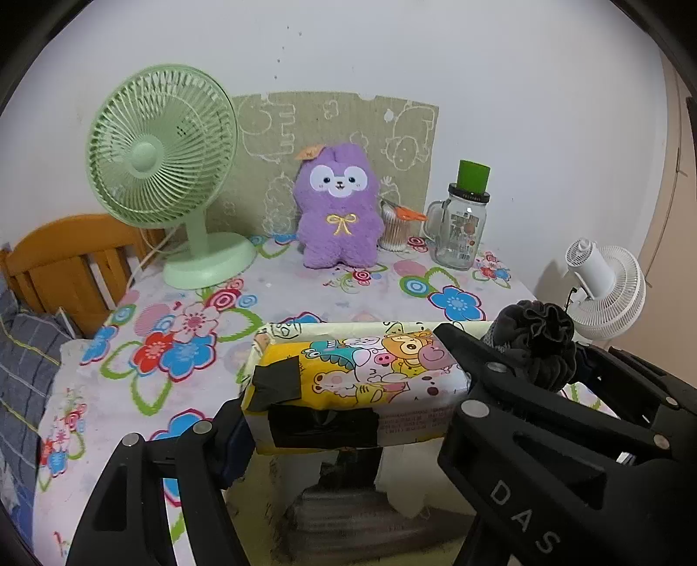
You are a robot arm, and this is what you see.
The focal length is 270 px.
How wide does the hand have to open to take the purple plush? Measure in centimeters.
Answer:
12.0
The green desk fan at (163, 136) and the purple plush at (335, 191): distance? Measure in centimeters.
Answer:
25.9
